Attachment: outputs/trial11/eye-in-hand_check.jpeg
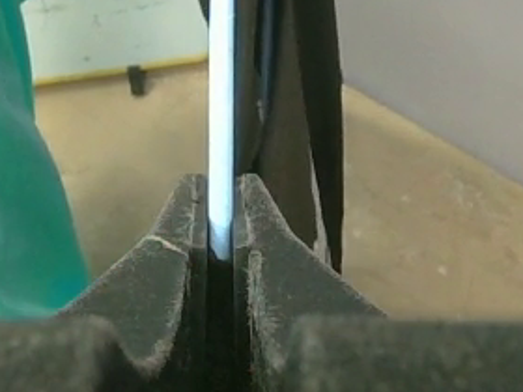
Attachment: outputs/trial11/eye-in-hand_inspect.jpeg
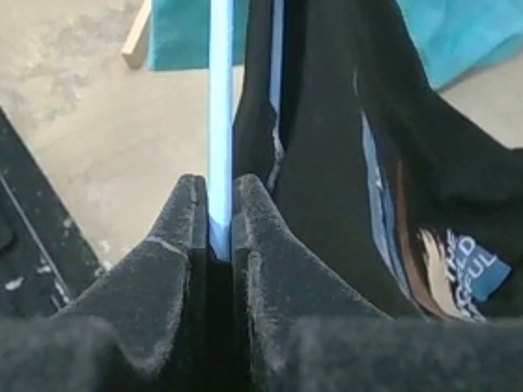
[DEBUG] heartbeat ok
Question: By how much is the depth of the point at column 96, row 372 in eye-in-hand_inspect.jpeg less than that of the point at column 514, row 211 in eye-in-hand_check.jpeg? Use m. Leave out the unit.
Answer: 0.611

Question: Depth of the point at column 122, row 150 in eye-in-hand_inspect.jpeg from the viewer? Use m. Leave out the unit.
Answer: 0.674

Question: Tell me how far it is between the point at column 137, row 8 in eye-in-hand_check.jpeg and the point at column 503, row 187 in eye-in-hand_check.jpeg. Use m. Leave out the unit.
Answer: 0.381

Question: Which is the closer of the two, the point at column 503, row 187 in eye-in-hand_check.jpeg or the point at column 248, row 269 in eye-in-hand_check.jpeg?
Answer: point at column 248, row 269 in eye-in-hand_check.jpeg

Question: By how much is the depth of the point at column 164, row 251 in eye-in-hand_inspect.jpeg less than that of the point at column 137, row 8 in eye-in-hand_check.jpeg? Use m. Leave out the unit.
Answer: 0.601

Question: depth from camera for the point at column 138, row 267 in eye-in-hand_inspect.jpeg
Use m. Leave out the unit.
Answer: 0.095

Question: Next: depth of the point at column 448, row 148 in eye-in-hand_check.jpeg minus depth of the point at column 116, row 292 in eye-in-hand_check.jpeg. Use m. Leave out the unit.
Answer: 0.597

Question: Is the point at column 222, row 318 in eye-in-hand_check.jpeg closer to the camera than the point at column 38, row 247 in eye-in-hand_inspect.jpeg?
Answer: yes

